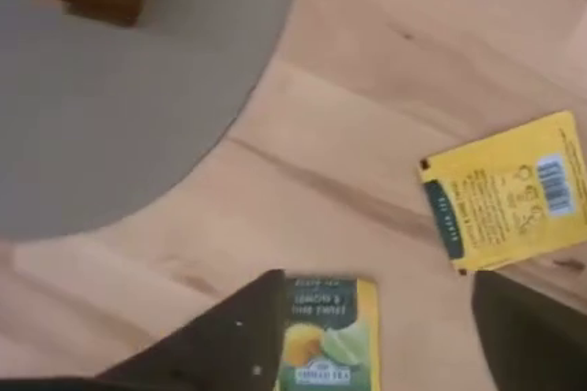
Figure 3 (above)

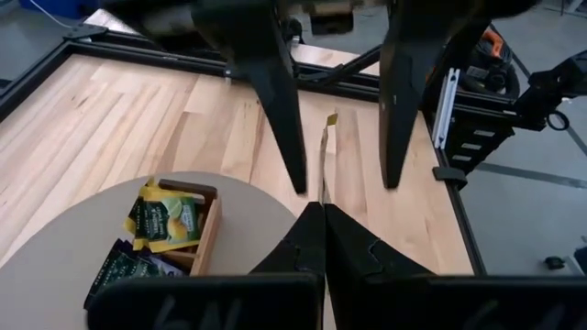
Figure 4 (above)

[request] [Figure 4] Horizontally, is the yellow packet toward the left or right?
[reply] left
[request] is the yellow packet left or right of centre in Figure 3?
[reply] right
